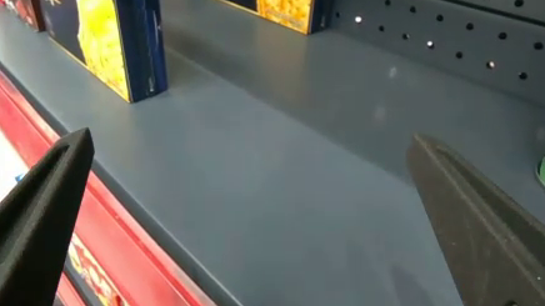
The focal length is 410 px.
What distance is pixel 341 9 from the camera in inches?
17.63

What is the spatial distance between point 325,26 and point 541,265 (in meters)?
0.398

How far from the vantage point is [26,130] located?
289 millimetres

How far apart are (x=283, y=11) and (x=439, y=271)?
1.028 ft

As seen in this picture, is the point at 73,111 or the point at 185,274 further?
the point at 73,111

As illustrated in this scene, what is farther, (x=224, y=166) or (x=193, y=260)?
(x=224, y=166)

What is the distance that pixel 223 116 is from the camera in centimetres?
30.4

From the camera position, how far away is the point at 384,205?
0.248 m

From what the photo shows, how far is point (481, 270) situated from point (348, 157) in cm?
18.6

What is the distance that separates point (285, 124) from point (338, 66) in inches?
4.16

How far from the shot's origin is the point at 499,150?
297mm

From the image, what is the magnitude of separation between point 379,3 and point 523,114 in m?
0.172

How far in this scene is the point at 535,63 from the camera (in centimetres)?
37.0

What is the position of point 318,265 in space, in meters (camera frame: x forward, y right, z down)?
(0.211, 0.023, 0.057)

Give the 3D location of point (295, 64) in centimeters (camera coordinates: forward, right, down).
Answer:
(37.7, 2.0, -8.0)

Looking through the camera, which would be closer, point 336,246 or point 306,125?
point 336,246

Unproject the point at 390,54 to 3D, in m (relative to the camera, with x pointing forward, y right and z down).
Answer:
(0.405, 0.111, -0.094)

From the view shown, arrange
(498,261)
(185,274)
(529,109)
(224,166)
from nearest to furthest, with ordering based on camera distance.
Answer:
(498,261) → (185,274) → (224,166) → (529,109)

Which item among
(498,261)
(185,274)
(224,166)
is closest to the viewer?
(498,261)

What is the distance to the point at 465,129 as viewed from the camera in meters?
0.315

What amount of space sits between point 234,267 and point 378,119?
0.171 meters

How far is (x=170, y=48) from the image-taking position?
0.381m

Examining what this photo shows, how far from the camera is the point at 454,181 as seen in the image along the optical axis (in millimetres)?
105
